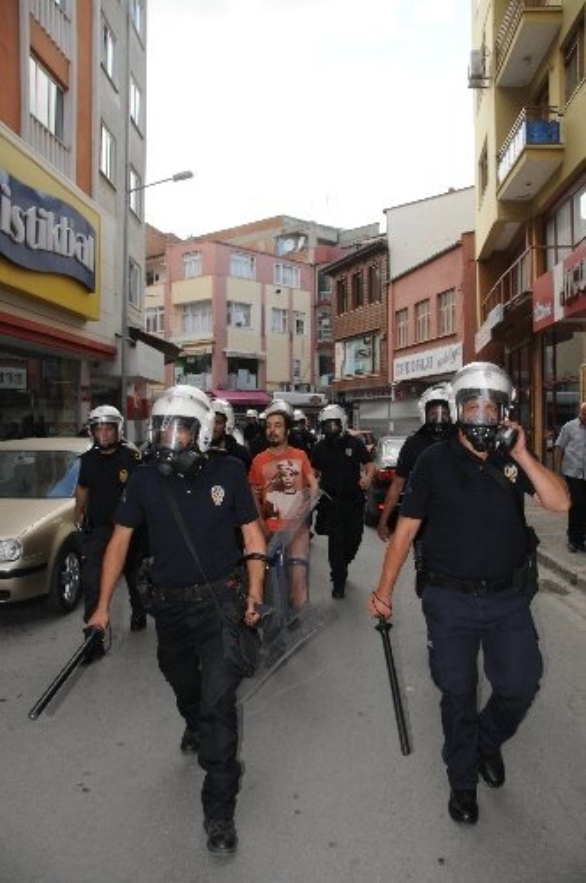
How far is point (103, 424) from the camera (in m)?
5.902
